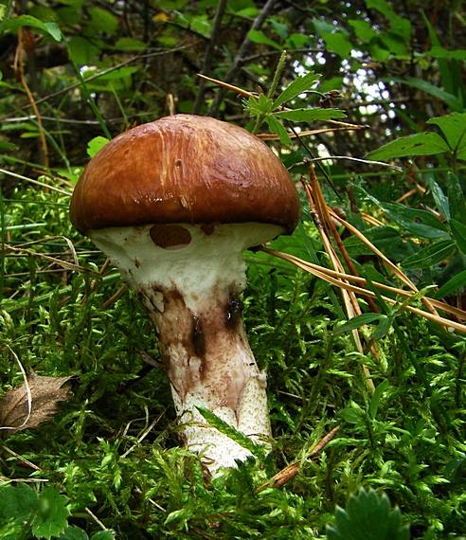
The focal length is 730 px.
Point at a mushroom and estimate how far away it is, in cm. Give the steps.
Pixel: (192, 257)
Edges: (167, 117), (229, 464)
Apparent size = sqrt((229 - 167)^2 + (464 - 117)^2) = 352 px
Real size ≈ 9.4 cm
Depth = focal length * real size / apparent size = 730 * 9.4 / 352 = 19.5 cm
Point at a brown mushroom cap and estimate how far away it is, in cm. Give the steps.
Pixel: (184, 179)
Edges: (78, 183), (288, 175)
Apparent size = sqrt((288 - 78)^2 + (183 - 175)^2) = 210 px
Real size ≈ 5.3 cm
Depth = focal length * real size / apparent size = 730 * 5.3 / 210 = 18.4 cm
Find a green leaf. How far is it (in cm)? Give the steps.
Pixel: (411, 147)
Edges: (367, 155), (444, 141)
Apparent size = sqrt((444 - 367)^2 + (155 - 141)^2) = 78 px
Real size ≈ 2.5 cm
Depth = focal length * real size / apparent size = 730 * 2.5 / 78 = 23.4 cm
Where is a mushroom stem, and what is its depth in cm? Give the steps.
Pixel: (198, 324)
Edges: (170, 225), (240, 459)
Apparent size = sqrt((240 - 170)^2 + (459 - 225)^2) = 244 px
Real size ≈ 6.7 cm
Depth = focal length * real size / apparent size = 730 * 6.7 / 244 = 20.0 cm
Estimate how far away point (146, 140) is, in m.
0.19
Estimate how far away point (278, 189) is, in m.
0.19
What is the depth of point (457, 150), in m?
0.23
